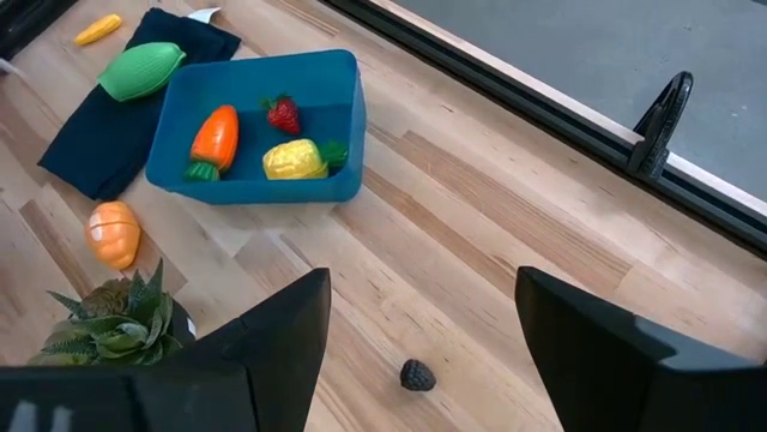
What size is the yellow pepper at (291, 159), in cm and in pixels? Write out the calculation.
True span ≈ 5.1 cm
Opposite edges: (263, 160), (321, 158)
Span in pixels = sqrt((321 - 263)^2 + (160 - 158)^2) = 58 px
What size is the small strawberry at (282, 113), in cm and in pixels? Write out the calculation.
True span ≈ 3.4 cm
Opposite edges: (277, 97), (288, 132)
Span in pixels = sqrt((288 - 277)^2 + (132 - 97)^2) = 37 px
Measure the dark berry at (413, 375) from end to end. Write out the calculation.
True span ≈ 2.5 cm
Opposite edges: (400, 375), (433, 375)
Span in pixels = 433 - 400 = 33 px
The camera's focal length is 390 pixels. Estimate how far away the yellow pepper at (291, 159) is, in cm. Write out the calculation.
Depth = focal length * true span / span in pixels = 390 * 5.1 / 58 = 34.3 cm
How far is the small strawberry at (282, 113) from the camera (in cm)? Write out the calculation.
Depth = focal length * true span / span in pixels = 390 * 3.4 / 37 = 35.8 cm
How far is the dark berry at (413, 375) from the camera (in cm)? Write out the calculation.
Depth = focal length * true span / span in pixels = 390 * 2.5 / 33 = 29.5 cm
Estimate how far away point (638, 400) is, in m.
0.06
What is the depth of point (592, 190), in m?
0.33
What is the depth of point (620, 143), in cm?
32.5
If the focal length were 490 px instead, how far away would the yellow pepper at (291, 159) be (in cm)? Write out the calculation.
Depth = focal length * true span / span in pixels = 490 * 5.1 / 58 = 43.1 cm
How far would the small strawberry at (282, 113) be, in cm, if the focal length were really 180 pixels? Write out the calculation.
Depth = focal length * true span / span in pixels = 180 * 3.4 / 37 = 16.5 cm
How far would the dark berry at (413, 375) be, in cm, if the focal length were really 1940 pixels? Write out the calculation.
Depth = focal length * true span / span in pixels = 1940 * 2.5 / 33 = 147.0 cm
